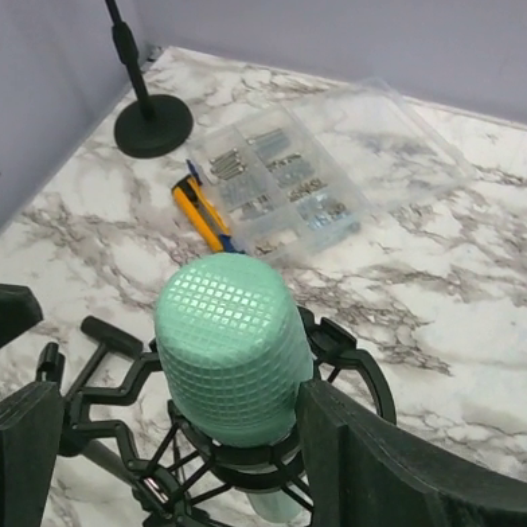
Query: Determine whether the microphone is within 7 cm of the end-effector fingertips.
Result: Yep.
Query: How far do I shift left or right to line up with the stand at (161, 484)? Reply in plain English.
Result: I need to move sideways to line up with the stand at (161, 484), and the move is 0.7 cm left.
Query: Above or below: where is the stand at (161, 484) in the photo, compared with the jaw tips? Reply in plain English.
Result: The stand at (161, 484) appears below the jaw tips in the photo.
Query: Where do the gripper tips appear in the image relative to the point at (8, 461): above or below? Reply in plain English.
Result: In the image, the gripper tips are above the point at (8, 461).
